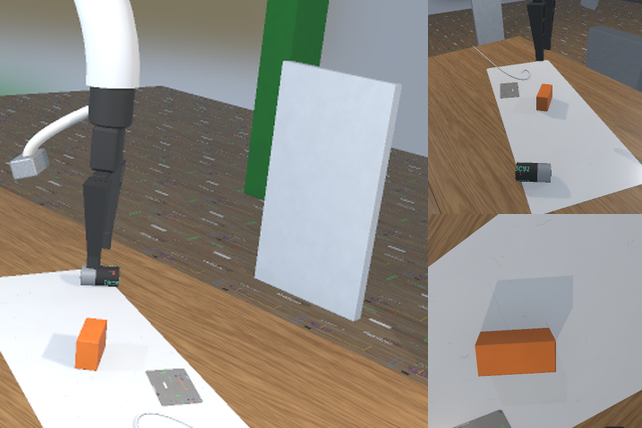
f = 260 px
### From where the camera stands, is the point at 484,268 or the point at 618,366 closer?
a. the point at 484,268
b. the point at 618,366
a

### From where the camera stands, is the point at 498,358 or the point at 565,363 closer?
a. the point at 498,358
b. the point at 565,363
a

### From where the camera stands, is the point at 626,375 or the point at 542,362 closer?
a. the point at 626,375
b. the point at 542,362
b

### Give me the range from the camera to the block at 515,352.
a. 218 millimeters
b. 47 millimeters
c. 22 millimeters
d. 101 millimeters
a

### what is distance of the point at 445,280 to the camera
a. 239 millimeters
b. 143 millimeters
a

